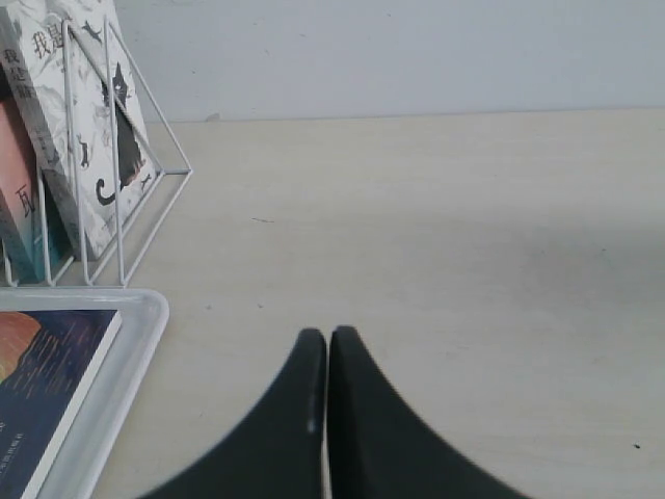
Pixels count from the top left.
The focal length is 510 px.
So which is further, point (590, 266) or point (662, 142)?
Point (662, 142) is further away.
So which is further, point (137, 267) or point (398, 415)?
Point (137, 267) is further away.
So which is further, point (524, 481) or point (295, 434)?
Point (524, 481) is further away.
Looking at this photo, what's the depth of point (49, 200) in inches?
Estimated at 16.5 inches.
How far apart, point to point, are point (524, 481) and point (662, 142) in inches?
About 17.6 inches, straight-line.
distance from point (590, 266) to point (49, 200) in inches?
17.1 inches or so.
